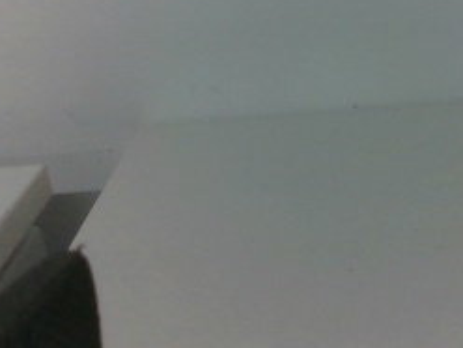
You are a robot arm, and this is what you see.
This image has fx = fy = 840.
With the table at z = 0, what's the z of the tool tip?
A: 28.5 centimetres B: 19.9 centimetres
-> B
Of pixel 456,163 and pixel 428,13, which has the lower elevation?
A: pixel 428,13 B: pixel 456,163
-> B
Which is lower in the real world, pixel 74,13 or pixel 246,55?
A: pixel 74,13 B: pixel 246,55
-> B
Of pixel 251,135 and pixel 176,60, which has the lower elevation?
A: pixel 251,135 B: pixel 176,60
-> A
